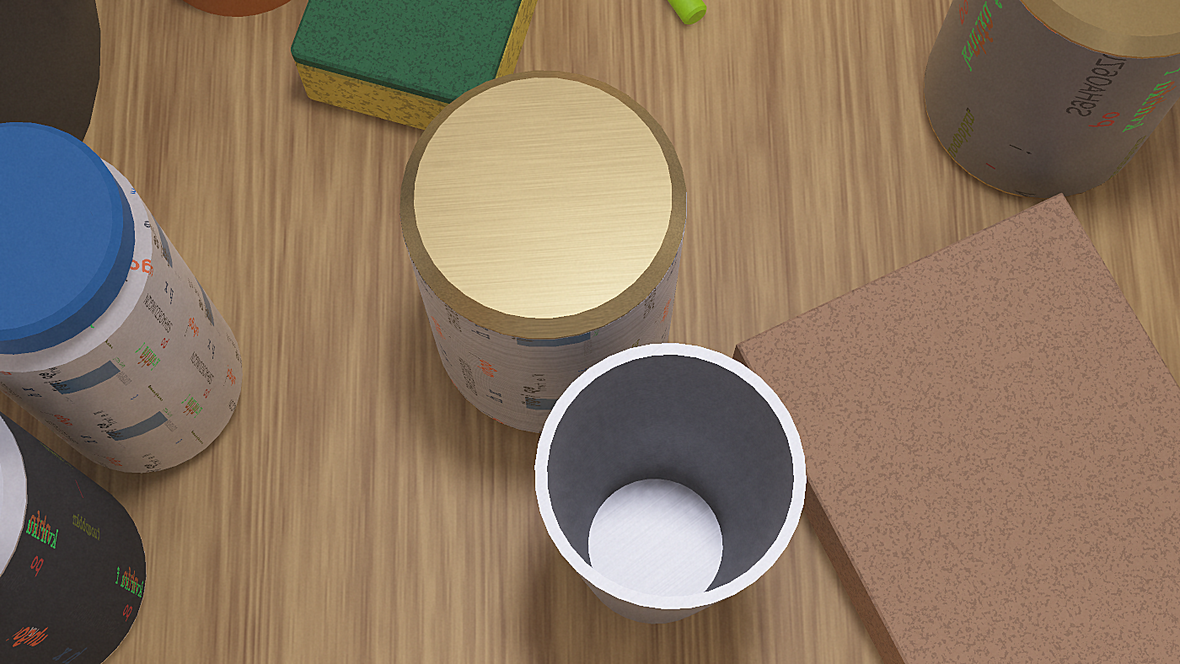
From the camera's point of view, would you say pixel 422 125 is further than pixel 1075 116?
Yes

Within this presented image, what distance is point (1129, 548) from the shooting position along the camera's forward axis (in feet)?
1.604

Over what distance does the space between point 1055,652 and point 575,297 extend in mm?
177

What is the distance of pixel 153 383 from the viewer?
1.489 ft

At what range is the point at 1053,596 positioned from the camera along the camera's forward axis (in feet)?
1.591

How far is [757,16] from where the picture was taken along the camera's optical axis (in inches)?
22.44

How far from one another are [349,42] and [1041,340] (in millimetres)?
231

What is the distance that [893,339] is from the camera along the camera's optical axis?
507mm

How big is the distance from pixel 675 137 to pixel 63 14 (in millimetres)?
196

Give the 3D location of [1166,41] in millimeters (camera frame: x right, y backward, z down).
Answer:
(152, -447, -76)

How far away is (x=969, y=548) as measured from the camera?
0.489m

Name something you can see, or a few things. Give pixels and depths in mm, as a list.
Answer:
- can (542, 236): 430 mm

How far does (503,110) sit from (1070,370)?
0.624 feet

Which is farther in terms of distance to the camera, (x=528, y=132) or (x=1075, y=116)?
(x=1075, y=116)

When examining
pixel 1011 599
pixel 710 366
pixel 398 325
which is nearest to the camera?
pixel 710 366

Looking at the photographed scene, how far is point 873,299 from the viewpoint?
0.511 metres

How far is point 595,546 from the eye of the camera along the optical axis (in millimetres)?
513

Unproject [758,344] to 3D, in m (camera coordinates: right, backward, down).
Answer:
(0.050, -0.507, 0.004)
